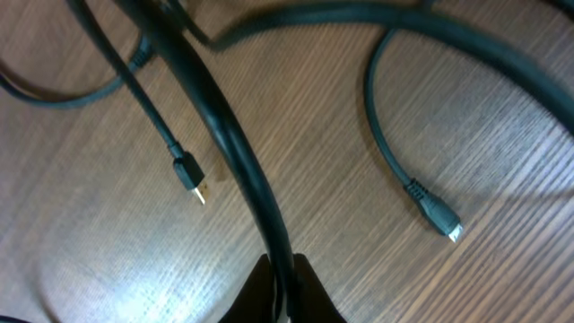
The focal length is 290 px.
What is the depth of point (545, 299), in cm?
18.2
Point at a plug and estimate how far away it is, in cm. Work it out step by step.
Pixel: (439, 214)
Edge pixels: (410, 183), (458, 235)
Apparent span = sqrt((458 - 410)^2 + (235 - 183)^2) = 71 px
Actual span: about 4.5 cm
Depth = focal length * actual span / apparent span = 290 * 4.5 / 71 = 18.4 cm
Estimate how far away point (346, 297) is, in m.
0.195
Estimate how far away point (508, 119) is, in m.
0.177
